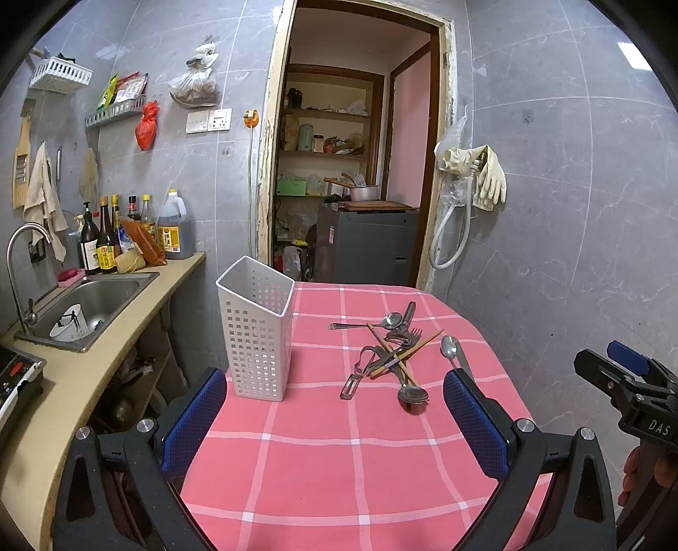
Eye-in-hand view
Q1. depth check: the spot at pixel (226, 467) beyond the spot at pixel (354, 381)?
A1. no

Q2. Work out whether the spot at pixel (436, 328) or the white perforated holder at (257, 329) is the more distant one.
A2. spot at pixel (436, 328)

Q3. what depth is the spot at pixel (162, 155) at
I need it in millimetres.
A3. 713

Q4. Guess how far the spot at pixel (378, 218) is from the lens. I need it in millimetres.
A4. 1373

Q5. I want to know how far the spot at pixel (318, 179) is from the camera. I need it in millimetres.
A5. 2090

